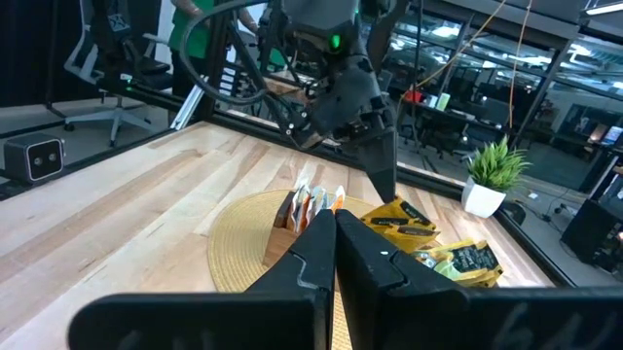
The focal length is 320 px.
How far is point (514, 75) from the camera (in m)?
3.83
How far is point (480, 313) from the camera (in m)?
0.04
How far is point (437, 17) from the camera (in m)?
3.80
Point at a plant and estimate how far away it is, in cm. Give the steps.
Location: (498, 164)
Opposite edges: (482, 152), (516, 182)
Span in the image = sqrt((516 - 482)^2 + (182 - 152)^2) = 45 px
Actual span: about 8.8 cm
Distance = focal length * actual span / span in the image = 320 * 8.8 / 45 = 62.6 cm
